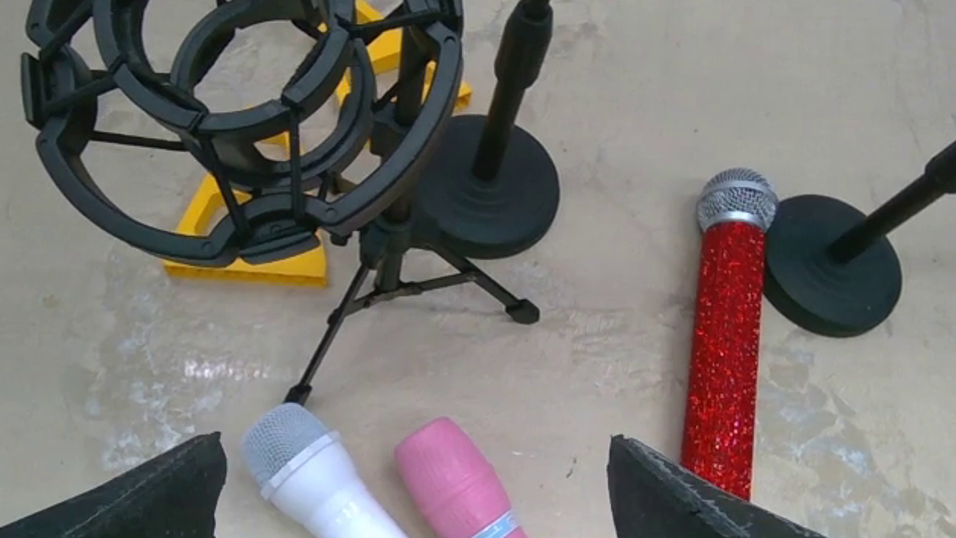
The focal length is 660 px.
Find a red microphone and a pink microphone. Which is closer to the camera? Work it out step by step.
Red microphone: at (737, 199), depth ≈ 42.5 cm
Pink microphone: at (452, 482), depth ≈ 33.1 cm
Comparison: 33.1 < 42.5
Answer: pink microphone
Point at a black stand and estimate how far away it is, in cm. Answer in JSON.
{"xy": [832, 287], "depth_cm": 44.4}
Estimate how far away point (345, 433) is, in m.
0.375
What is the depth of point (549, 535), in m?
0.369
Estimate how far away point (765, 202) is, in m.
0.425
